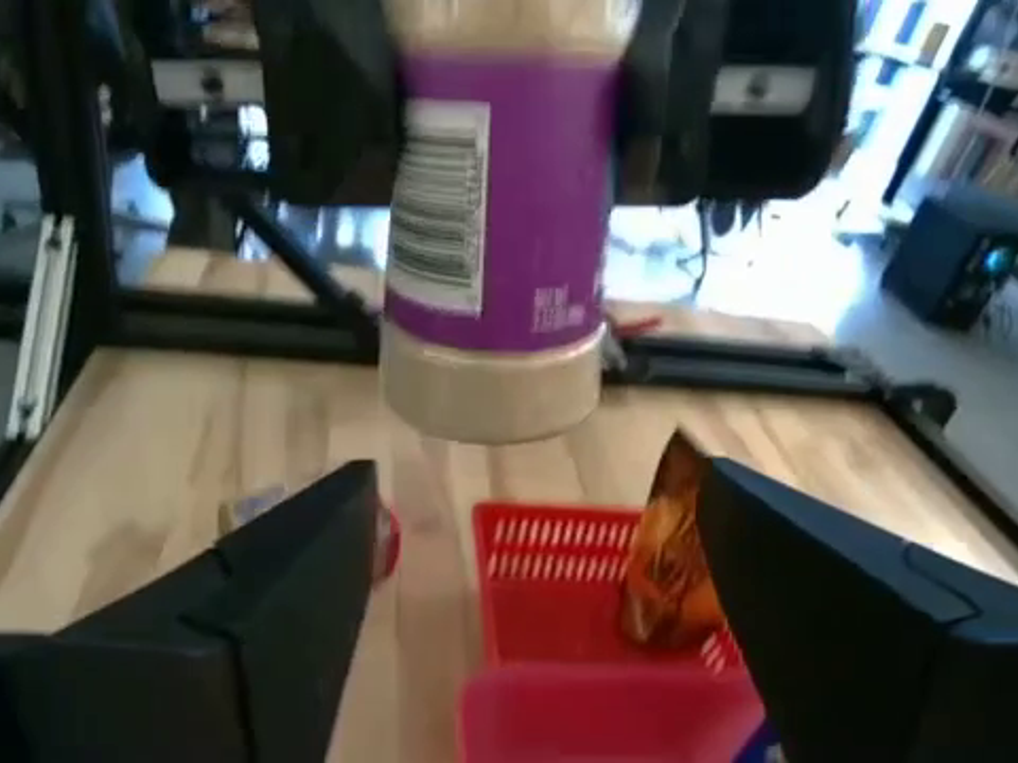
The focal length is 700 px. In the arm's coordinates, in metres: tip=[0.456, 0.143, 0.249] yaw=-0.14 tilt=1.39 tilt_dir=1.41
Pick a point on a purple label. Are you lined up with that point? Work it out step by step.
Purple label: at (503, 176)
Where the gripper would land if lowered vertically: below the image
Gap right in the image ≈ -0.014 m
Gap up in the image ≈ 0.022 m
Image right, in the arm's axes = (cos(yaw), sin(yaw)) = (cos(-0.14), sin(-0.14)) = (0.990, -0.140)
Image up, in the arm's axes = (-sin(yaw), cos(yaw)) = (0.140, 0.990)
Move = gap right · image right + gap up · image up = -0.014 · (0.990, -0.140) + 0.022 · (0.140, 0.990) = (-0.011, 0.024) m
Goal = tip + move = (0.456, 0.143) + (-0.011, 0.024) = (0.445, 0.167) m
Distance to move = √((-0.011)² + 0.024²) = 0.026 m
Lined up (within 0.02 m)? 0.026 ≥ 0.02, so no
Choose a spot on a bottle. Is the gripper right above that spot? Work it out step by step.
Bottle: at (495, 321)
Where the gripper would land if lowered vertically: below the image
Gap right in the image ≈ -0.013 m
Gap up in the image ≈ 0.019 m
Image right, in the arm's axes = (cos(yaw), sin(yaw)) = (cos(-0.14), sin(-0.14)) = (0.990, -0.140)
Image up, in the arm's axes = (-sin(yaw), cos(yaw)) = (0.140, 0.990)
Move = gap right · image right + gap up · image up = -0.013 · (0.990, -0.140) + 0.019 · (0.140, 0.990) = (-0.010, 0.021) m
Goal = tip + move = (0.456, 0.143) + (-0.010, 0.021) = (0.446, 0.164) m
Distance to move = √((-0.010)² + 0.021²) = 0.023 m
Lined up (within 0.02 m)? 0.023 ≥ 0.02, so no
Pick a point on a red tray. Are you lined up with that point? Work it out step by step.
Red tray: at (550, 547)
Where the gripper would land if lowered vertically: below the image
Gap right in the image ≈ 0.051 m
Gap up in the image ≈ 0.219 m
Image right, in the arm's axes = (cos(yaw), sin(yaw)) = (cos(-0.14), sin(-0.14)) = (0.990, -0.140)
Image up, in the arm's axes = (-sin(yaw), cos(yaw)) = (0.140, 0.990)
Move = gap right · image right + gap up · image up = 0.051 · (0.990, -0.140) + 0.219 · (0.140, 0.990) = (0.081, 0.210) m
Goal = tip + move = (0.456, 0.143) + (0.081, 0.210) = (0.537, 0.353) m
Distance to move = √(0.081² + 0.210²) = 0.225 m
Lined up (within 0.02 m)? 0.225 ≥ 0.02, so no
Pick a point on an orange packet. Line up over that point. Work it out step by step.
Orange packet: at (669, 602)
Where the gripper would land if lowered vertically: below the image
Gap right in the image ≈ 0.114 m
Gap up in the image ≈ 0.180 m
Image right, in the arm's axes = (cos(yaw), sin(yaw)) = (cos(-0.14), sin(-0.14)) = (0.990, -0.140)
Image up, in the arm's axes = (-sin(yaw), cos(yaw)) = (0.140, 0.990)
Move = gap right · image right + gap up · image up = 0.114 · (0.990, -0.140) + 0.180 · (0.140, 0.990) = (0.138, 0.162) m
Goal = tip + move = (0.456, 0.143) + (0.138, 0.162) = (0.594, 0.305) m
Distance to move = √(0.138² + 0.162²) = 0.213 m
Lined up already (within 0.02 m)? 0.213 ≥ 0.02, so no
